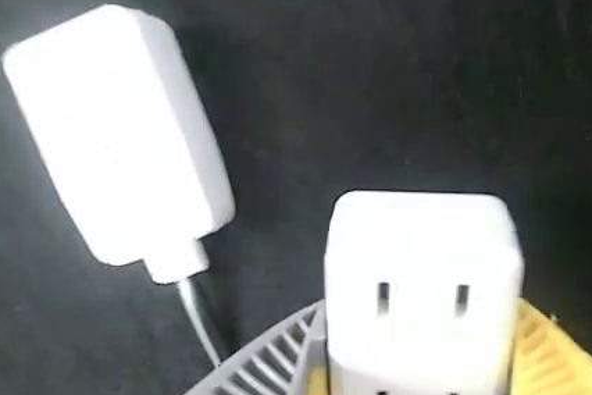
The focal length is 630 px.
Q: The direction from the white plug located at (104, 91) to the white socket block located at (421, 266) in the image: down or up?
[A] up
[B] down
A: [B] down
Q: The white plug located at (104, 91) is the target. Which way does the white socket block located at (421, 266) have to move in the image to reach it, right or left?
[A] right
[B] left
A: [B] left
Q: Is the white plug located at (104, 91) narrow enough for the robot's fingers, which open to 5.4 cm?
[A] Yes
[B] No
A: [A] Yes
